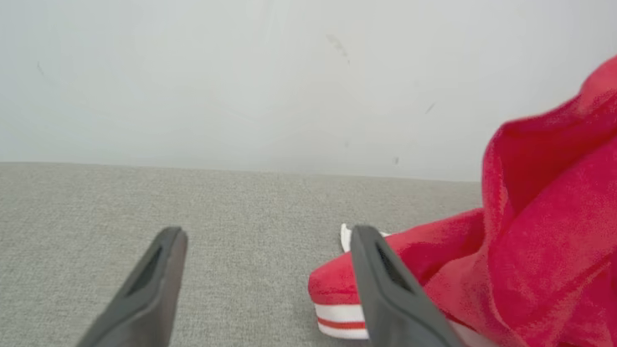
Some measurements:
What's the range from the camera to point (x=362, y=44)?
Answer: 619 millimetres or so.
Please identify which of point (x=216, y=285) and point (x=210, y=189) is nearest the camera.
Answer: Point (x=216, y=285) is closest.
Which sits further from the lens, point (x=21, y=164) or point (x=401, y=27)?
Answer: Point (x=401, y=27).
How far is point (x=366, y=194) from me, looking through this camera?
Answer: The camera is 388 millimetres from point (x=366, y=194).
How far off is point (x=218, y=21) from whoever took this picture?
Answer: Depth: 575 millimetres.
